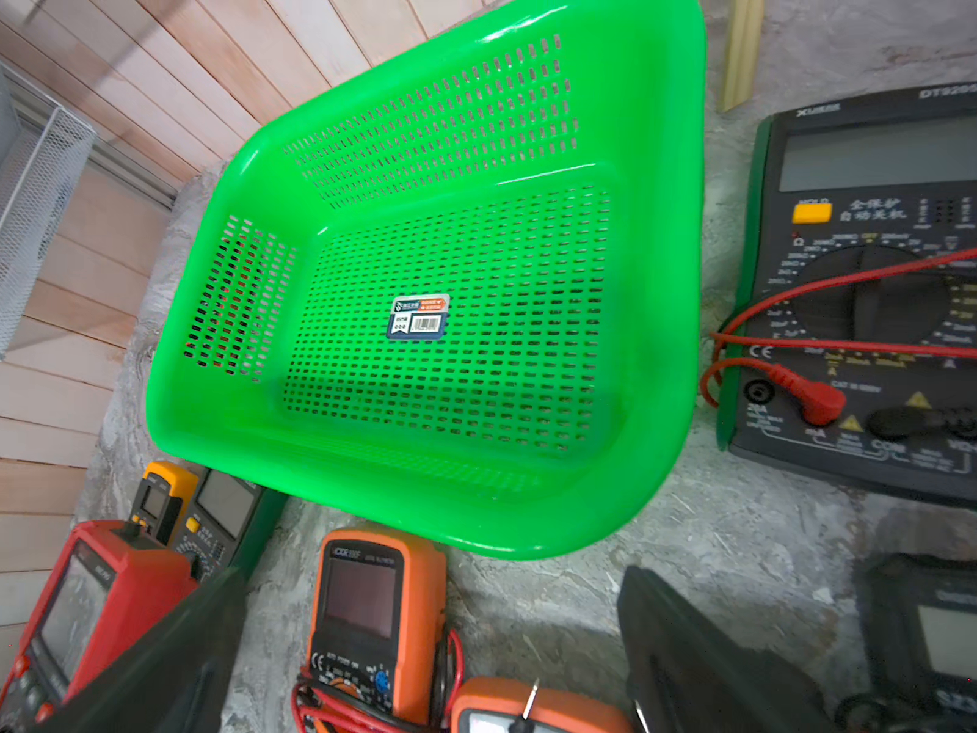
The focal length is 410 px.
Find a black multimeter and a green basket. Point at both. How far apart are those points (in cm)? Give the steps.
Black multimeter: pixel (892, 176), depth ≈ 17.5 cm
Green basket: pixel (493, 176), depth ≈ 31.7 cm
Offset across the image ≈ 16.2 cm
Depth offset = 31.7 - 17.5 = 14.2 cm
Total distance = sqrt(offset across the image^2 + depth offset^2) = sqrt(16.2^2 + 14.2^2) = 21.5 cm
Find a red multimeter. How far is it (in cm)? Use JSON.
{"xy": [118, 581], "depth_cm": 19.1}
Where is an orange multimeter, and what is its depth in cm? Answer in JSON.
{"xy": [379, 612], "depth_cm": 22.1}
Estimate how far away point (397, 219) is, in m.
0.374
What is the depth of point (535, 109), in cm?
26.5
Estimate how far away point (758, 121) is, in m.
0.239
